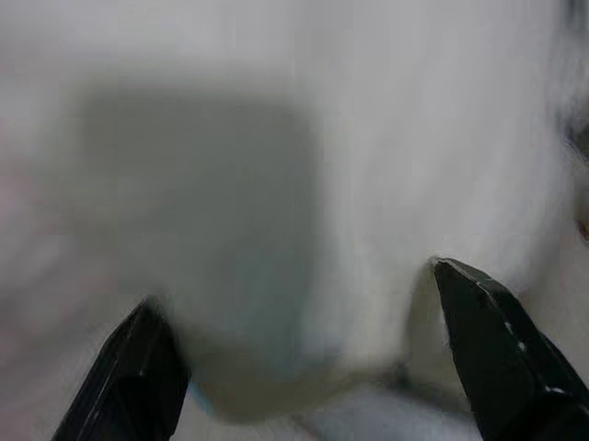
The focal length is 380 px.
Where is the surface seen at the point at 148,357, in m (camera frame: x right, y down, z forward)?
(-0.031, 0.030, 0.078)

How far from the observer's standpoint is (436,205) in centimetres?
11.0

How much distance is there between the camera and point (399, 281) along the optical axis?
100mm

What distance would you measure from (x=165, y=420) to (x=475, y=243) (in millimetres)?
105

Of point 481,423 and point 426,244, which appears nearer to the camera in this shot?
point 481,423

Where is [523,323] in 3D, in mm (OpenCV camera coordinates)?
(47, 22, 76)

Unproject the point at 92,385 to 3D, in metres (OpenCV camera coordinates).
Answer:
(-0.036, 0.030, 0.066)

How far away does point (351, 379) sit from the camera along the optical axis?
9.8 centimetres

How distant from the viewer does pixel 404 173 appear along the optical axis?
9.9 centimetres

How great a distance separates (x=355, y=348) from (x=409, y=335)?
0.64 inches

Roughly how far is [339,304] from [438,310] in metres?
0.038

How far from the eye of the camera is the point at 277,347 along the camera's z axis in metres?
0.083

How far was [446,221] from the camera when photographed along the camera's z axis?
0.114 meters

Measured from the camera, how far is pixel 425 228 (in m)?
0.108

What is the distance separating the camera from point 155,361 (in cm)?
7.9

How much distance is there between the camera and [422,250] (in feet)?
0.350

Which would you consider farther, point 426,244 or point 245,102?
point 426,244

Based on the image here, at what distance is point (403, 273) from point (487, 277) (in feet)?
0.067

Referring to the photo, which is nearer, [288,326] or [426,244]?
[288,326]

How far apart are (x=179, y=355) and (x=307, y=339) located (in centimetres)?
2.8
